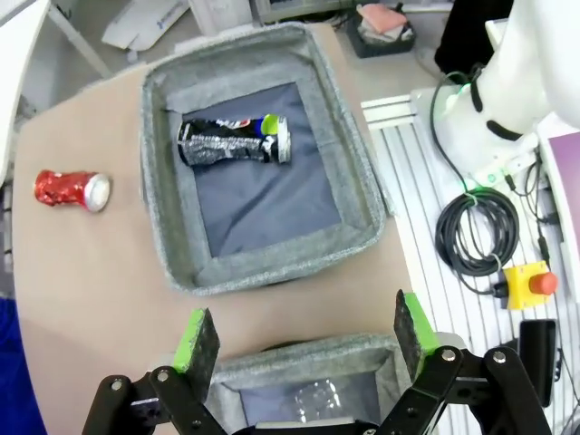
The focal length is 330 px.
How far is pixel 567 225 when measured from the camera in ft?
1.498

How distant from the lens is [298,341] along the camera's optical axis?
36.6cm

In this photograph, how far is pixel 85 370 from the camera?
37.0cm

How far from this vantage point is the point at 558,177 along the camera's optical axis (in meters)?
0.470

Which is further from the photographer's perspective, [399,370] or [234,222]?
[234,222]

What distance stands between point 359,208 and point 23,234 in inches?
20.66

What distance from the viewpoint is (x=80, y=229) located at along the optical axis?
410 mm

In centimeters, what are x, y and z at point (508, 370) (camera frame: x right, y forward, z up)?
(6.8, 7.9, -4.6)

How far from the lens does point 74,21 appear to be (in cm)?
161.8

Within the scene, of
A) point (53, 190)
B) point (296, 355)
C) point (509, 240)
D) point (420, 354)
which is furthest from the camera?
point (509, 240)

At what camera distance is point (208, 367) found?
0.123 meters

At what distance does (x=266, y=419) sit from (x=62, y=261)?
1.178ft

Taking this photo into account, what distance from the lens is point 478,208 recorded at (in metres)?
0.506

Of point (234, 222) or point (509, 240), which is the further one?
point (509, 240)

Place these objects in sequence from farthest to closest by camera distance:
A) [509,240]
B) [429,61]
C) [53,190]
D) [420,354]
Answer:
1. [429,61]
2. [509,240]
3. [53,190]
4. [420,354]

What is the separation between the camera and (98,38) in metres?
1.547

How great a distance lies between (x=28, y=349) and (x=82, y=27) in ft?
7.057

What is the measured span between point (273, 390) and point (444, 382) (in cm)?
31.3

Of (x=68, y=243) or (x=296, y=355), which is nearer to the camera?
(x=296, y=355)

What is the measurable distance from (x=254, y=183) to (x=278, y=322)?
16.9 centimetres

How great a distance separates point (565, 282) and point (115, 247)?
0.781m

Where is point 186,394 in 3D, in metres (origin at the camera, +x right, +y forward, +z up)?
(-0.032, 0.088, -0.053)

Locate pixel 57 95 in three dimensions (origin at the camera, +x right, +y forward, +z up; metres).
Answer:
(-1.375, 1.500, 0.749)
